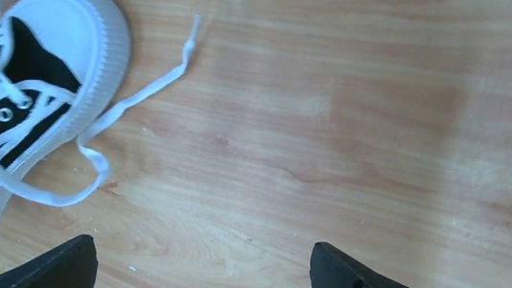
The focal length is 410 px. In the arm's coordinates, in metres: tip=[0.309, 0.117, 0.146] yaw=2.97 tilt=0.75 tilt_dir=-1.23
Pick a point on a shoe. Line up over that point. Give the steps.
Shoe: at (21, 100)
Where the gripper would land: (296, 178)
Offset right in the picture ≈ -0.167 m
Offset up in the picture ≈ 0.051 m
Picture right, in the arm's axes = (cos(yaw), sin(yaw)) = (cos(2.97), sin(2.97)) = (-0.985, 0.171)
Picture up, in the arm's axes = (-sin(yaw), cos(yaw)) = (-0.171, -0.985)
Move = offset right × picture right + offset up × picture up = -0.167 × (-0.985, 0.171) + 0.051 × (-0.171, -0.985) = (0.156, -0.079) m
Target = tip + move = (0.309, 0.117) + (0.156, -0.079) = (0.465, 0.038) m
Distance to move = √(0.156² + (-0.079)²) = 0.175 m
Already lined up (within 0.02 m)? 0.175 ≥ 0.02, so no
